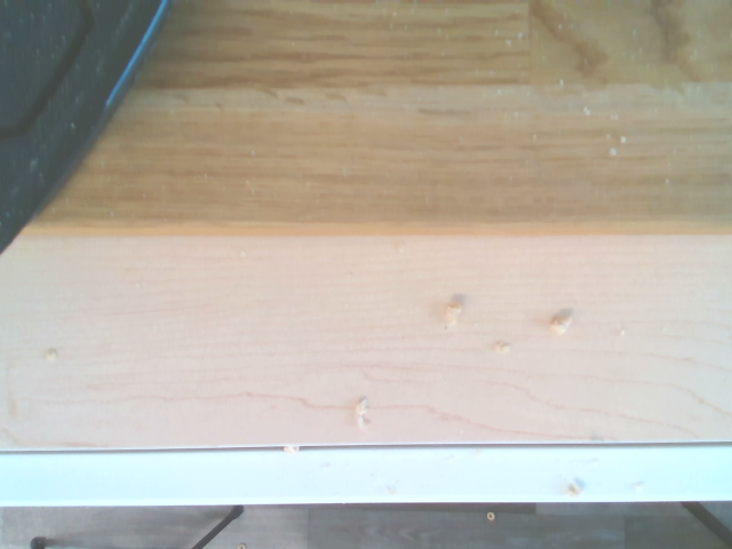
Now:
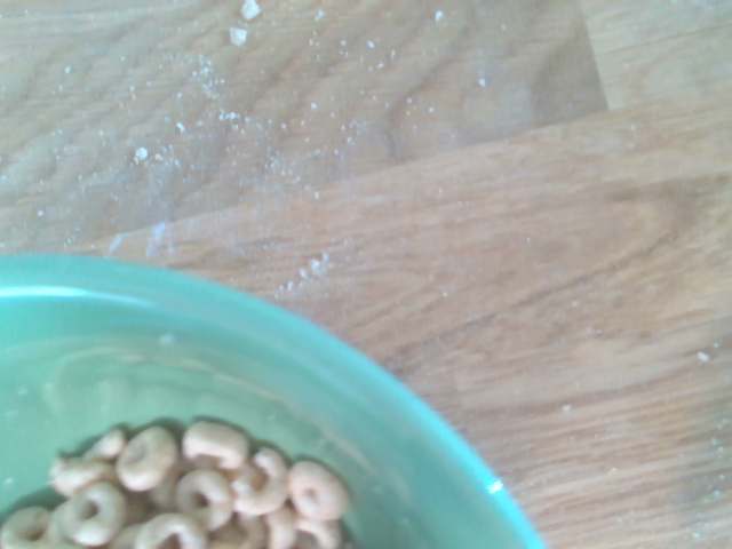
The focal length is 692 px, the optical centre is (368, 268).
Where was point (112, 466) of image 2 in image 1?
out of view
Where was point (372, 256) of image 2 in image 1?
out of view
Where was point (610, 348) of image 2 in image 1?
out of view
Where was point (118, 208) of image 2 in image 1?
out of view
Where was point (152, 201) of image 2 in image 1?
out of view
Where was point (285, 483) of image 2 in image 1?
out of view
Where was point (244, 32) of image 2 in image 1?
out of view
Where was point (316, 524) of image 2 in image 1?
out of view
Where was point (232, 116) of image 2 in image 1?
out of view
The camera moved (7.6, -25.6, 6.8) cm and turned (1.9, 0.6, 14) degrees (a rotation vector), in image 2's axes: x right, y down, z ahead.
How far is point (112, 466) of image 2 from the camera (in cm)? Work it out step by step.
Match in image 1: out of view, so can't triangulate
Estimated depth ≈ 15.9 cm
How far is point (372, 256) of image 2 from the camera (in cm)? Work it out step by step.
Match in image 1: out of view, so can't triangulate
Estimated depth ≈ 16.4 cm
